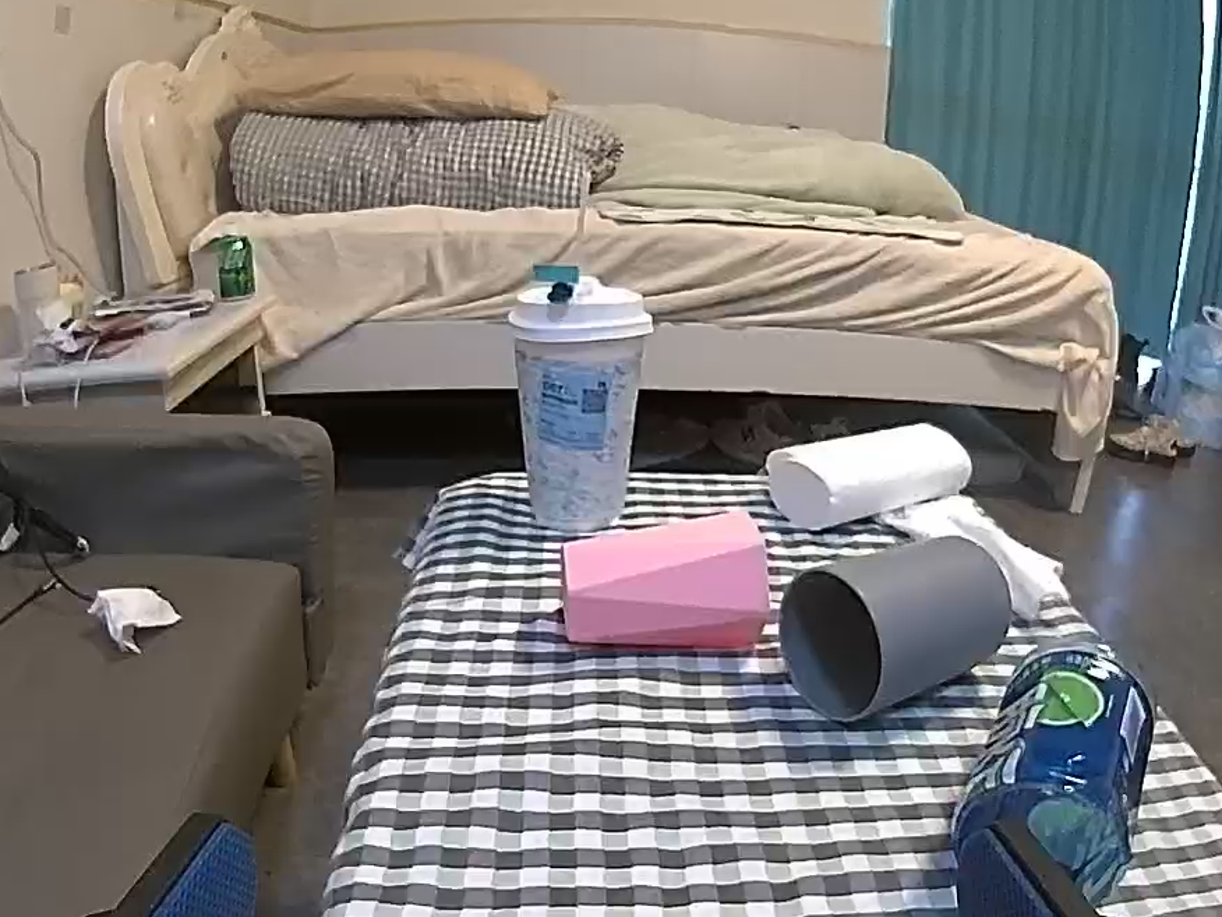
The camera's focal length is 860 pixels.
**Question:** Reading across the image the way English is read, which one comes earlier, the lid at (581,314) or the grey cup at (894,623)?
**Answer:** the lid

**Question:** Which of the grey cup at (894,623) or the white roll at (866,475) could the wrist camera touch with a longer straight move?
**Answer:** the white roll

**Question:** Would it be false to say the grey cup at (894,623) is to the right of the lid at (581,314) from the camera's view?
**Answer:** no

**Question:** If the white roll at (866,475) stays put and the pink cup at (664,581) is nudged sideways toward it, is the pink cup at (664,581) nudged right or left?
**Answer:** right

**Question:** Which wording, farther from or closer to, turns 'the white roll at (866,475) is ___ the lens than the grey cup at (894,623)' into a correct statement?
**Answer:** farther from

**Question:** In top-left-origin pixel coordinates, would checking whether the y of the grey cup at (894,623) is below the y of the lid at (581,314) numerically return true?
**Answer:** no

